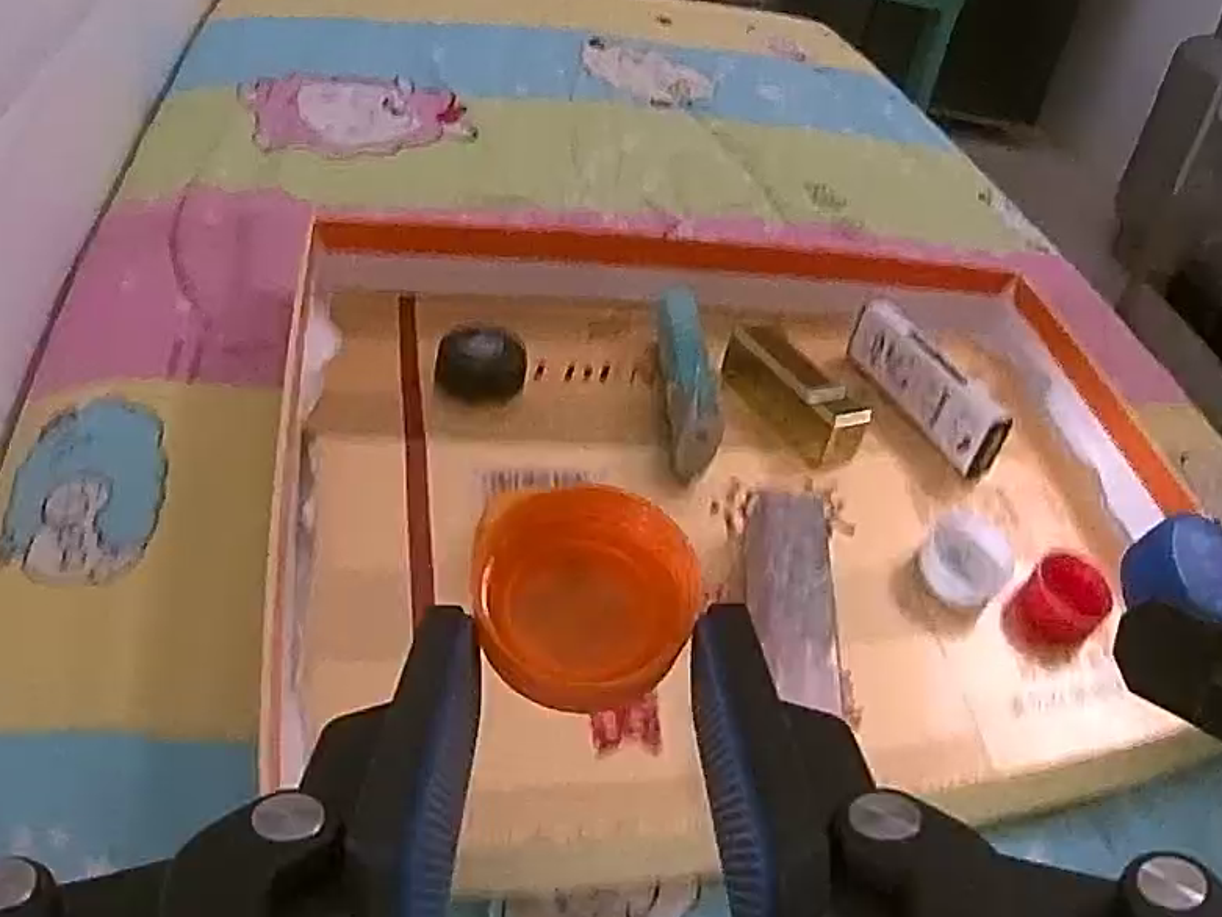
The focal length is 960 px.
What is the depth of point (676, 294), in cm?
34.6
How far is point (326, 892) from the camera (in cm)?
7.3
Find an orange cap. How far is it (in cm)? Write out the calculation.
Pixel: (587, 587)
Edges: (475, 609), (701, 587)
Apparent size = sqrt((701 - 475)^2 + (609 - 587)^2) = 227 px
True size: about 3.0 cm
Depth = focal length * true size / apparent size = 960 * 3.0 / 227 = 12.7 cm
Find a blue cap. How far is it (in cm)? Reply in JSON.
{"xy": [1188, 559], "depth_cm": 14.9}
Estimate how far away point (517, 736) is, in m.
0.221
